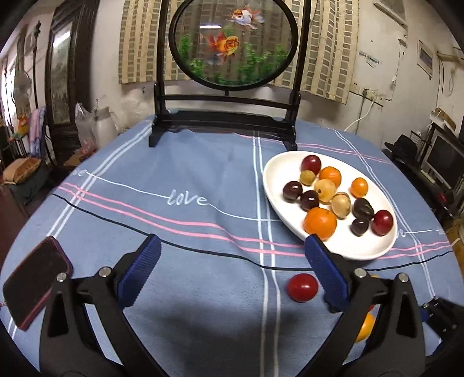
Please state how far the orange fruit at (319, 220) has to travel left/right, up/down and forward/back, in directions relative to the camera, to get to the dark cherry at (292, 190). Measure in cm. Positive means right and down and forward.
Answer: -1.8, -3.5, 5.4
How do I get the white plate at (282, 168) to the location of the orange fruit at (319, 220)? Answer in camera directions: left/right, up/down, forward/back. Measure in cm. Count right and down and forward as positive.
Answer: 1.3, 7.2, -12.1
Is the dark cherry at (292, 190) narrow enough to fit in a gripper that opens to 5 centimeters? Yes or no?
Answer: yes
